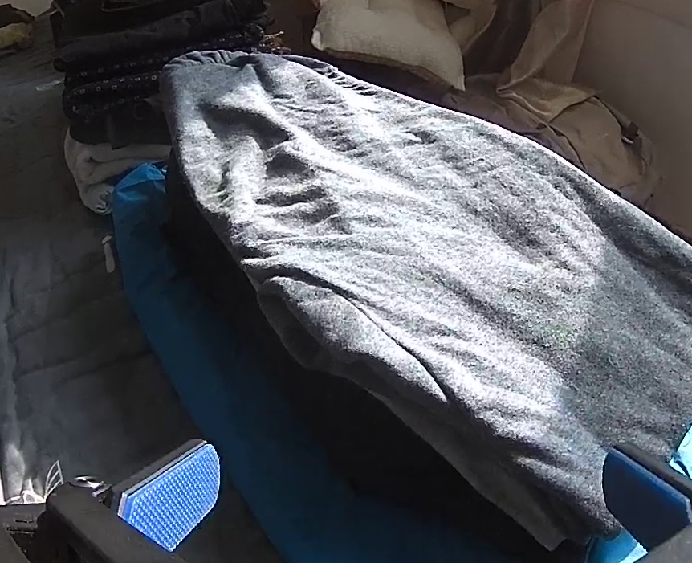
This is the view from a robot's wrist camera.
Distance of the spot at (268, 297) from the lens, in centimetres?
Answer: Roughly 35 centimetres.
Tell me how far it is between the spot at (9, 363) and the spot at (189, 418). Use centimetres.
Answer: Roughly 20 centimetres.
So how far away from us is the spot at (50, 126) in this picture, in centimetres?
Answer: Roughly 87 centimetres.
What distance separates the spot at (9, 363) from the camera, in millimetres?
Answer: Roughly 486 millimetres.
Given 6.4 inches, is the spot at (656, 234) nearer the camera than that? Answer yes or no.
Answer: No.
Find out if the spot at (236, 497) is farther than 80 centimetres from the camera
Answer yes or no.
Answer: No.
